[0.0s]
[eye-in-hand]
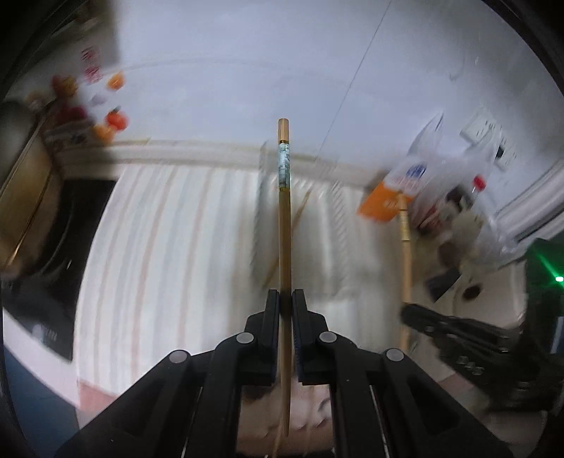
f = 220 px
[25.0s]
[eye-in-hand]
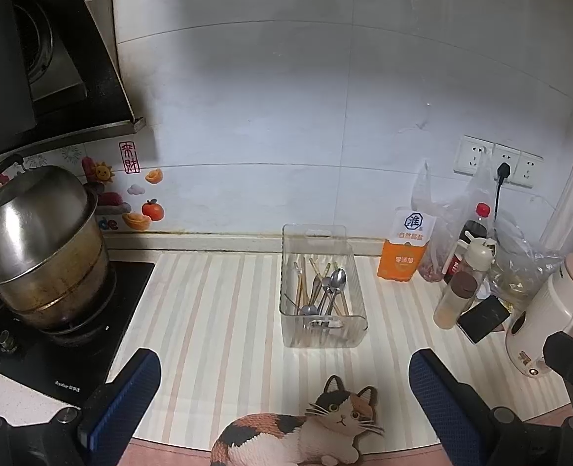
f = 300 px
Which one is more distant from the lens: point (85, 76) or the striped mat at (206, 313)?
The striped mat at (206, 313), by depth.
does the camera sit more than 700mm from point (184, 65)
No.
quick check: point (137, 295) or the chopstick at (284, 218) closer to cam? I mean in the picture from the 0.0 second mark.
It looks like the chopstick at (284, 218) is nearer.
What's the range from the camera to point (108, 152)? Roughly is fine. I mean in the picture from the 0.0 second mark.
Roughly 371mm.
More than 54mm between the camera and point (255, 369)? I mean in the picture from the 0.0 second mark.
Yes.
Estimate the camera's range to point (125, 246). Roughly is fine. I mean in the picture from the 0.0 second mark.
Somewhere near 325mm.
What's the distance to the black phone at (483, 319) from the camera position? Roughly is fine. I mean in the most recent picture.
Its depth is about 579mm.
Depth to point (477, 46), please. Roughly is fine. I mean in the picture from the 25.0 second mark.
Depth: 423mm.
